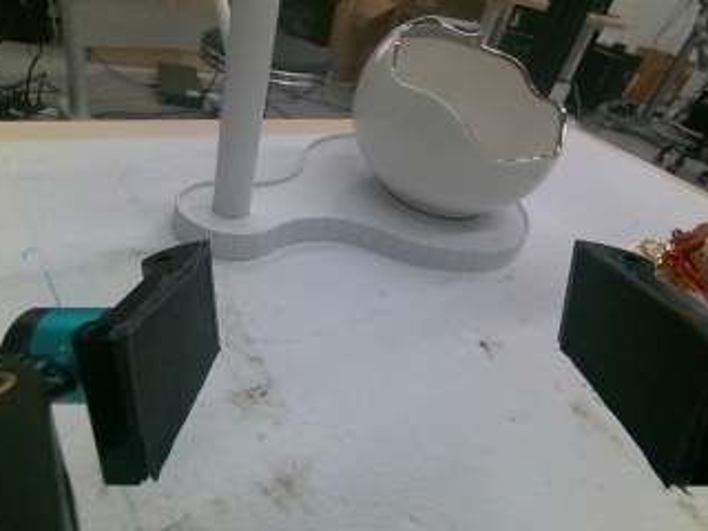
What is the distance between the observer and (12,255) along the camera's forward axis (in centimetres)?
21.2

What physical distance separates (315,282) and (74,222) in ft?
0.413

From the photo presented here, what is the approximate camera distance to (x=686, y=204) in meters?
0.534

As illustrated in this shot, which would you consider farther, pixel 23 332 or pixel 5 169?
pixel 5 169

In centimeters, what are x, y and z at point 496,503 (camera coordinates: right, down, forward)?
(5.2, 8.6, 17.4)

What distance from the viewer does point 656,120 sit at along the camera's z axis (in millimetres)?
3626

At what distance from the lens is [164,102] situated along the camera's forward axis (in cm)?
199.9

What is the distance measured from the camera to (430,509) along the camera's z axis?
16.6cm

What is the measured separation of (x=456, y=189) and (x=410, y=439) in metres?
0.153

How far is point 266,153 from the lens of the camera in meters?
0.337

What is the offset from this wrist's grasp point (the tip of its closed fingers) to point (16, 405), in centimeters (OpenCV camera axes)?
(-4.8, 0.9, -5.8)

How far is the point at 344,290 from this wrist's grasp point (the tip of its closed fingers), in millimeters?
138

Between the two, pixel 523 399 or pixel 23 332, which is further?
pixel 523 399

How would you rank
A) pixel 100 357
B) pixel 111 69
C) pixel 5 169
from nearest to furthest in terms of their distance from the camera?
pixel 100 357, pixel 5 169, pixel 111 69

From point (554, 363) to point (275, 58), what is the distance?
972 mm

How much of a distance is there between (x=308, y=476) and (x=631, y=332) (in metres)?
0.119

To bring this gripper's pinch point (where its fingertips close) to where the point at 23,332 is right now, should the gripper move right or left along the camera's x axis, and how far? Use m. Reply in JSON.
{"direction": "left", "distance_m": 0.060}

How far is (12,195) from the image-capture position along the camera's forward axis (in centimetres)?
24.5

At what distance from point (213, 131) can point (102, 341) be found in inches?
13.68

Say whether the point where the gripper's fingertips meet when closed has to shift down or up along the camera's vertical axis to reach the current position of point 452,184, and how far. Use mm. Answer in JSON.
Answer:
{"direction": "up", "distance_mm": 55}

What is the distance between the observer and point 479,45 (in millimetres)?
331

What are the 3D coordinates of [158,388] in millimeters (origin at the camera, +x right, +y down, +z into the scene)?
(-30, 19, 74)

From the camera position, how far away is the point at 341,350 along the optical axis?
216 mm

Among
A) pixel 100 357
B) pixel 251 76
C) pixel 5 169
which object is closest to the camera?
pixel 100 357

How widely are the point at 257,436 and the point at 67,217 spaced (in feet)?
0.519

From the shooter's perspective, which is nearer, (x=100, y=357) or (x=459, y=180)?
(x=100, y=357)

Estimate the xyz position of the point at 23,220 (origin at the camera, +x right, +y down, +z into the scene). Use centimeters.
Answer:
(-16.3, -2.2, 23.3)
